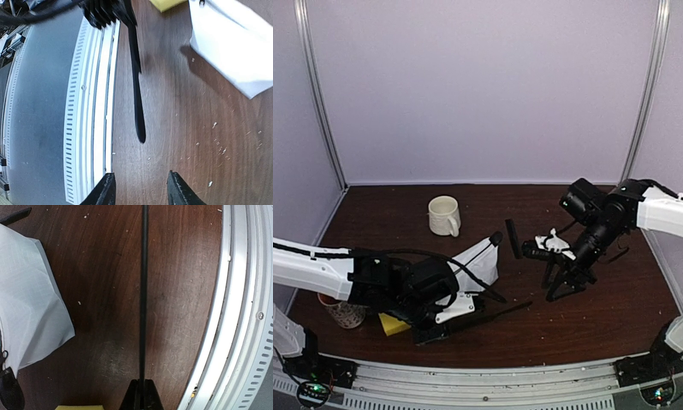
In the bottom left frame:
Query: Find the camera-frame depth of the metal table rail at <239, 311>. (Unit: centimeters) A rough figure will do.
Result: 15 cm.
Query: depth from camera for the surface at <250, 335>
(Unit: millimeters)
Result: 149 mm.
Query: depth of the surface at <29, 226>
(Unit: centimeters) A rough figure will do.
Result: 17 cm.
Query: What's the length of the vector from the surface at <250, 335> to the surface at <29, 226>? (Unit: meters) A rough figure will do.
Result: 0.38 m.
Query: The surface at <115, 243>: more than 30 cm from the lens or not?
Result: Nope.
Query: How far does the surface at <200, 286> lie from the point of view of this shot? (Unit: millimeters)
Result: 155 mm.
